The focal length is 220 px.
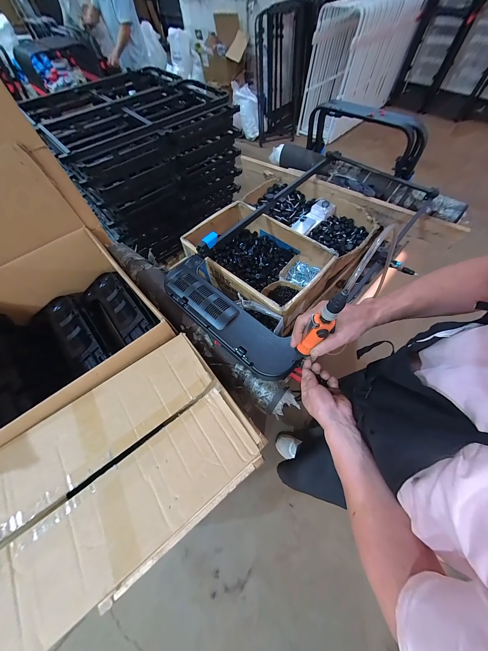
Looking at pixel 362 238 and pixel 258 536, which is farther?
pixel 258 536

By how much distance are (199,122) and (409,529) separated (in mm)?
2112

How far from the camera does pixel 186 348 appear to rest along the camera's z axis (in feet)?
1.898

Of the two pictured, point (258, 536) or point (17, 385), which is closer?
point (17, 385)

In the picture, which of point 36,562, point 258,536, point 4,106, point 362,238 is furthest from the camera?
point 258,536

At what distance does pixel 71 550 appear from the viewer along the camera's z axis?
409 millimetres

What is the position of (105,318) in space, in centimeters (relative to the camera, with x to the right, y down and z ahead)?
(-51.6, -3.1, 82.9)

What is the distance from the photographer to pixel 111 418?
516 millimetres

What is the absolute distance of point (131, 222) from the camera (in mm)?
1620

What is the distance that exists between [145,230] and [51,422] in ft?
5.179

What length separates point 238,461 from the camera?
1.523 feet

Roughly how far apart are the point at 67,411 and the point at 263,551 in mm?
1148

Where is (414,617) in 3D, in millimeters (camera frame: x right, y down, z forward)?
(165, 281, 228)

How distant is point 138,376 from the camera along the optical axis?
55.1 centimetres

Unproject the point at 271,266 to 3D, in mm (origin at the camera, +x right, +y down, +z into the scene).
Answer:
(118, -260, 951)

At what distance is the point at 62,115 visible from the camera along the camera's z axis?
1677mm

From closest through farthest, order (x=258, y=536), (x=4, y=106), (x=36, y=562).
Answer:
(x=36, y=562), (x=4, y=106), (x=258, y=536)

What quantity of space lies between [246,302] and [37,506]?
2.150 feet

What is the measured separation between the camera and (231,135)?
5.191ft

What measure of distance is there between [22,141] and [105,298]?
0.480 meters

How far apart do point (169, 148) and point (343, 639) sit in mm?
2488

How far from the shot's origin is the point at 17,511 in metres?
0.437
